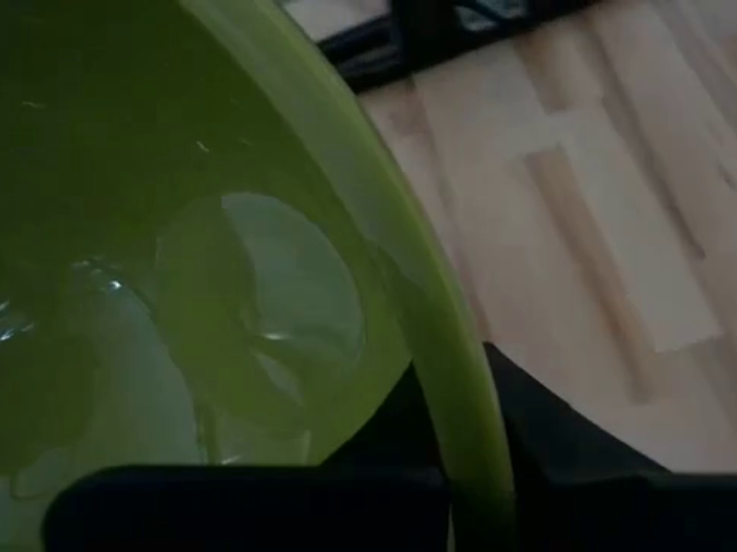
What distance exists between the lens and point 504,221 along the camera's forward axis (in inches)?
14.53

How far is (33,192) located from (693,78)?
0.424 metres

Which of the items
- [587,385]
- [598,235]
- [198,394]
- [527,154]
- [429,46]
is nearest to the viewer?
[198,394]

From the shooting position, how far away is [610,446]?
0.061 metres

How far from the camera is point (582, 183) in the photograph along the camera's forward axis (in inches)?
14.12

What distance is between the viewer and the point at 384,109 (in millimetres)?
465

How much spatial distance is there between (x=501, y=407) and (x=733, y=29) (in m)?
0.450

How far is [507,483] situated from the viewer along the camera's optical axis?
69 mm

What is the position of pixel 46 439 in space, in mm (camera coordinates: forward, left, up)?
(158, 97, -50)

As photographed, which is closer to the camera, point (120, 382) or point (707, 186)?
point (120, 382)

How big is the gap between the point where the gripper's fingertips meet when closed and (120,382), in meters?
0.109

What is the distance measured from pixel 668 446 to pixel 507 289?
137 mm

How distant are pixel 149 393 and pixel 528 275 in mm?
260

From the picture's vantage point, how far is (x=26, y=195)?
0.146 meters

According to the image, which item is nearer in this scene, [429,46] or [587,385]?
[587,385]

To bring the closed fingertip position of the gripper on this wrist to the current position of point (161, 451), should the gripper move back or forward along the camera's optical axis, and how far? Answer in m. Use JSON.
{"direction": "forward", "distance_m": 0.055}

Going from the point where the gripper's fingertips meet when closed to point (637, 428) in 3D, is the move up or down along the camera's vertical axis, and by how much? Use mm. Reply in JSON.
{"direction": "down", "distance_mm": 70}

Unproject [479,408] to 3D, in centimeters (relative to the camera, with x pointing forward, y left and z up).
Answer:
(6.6, -1.5, -1.8)

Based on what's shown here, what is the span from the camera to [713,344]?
282 mm

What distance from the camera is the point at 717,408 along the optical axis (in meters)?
0.267

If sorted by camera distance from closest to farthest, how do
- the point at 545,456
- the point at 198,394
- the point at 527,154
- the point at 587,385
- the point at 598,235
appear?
the point at 545,456 → the point at 198,394 → the point at 587,385 → the point at 598,235 → the point at 527,154

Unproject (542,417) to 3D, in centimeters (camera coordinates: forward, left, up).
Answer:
(6.9, -2.5, -2.0)

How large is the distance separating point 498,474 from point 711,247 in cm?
31.8

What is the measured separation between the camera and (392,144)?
0.442 meters

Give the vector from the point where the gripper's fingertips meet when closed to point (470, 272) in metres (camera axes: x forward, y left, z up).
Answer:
(0.253, -0.056, 0.022)

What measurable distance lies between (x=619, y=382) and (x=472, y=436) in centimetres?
26.9

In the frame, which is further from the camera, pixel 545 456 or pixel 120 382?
pixel 120 382
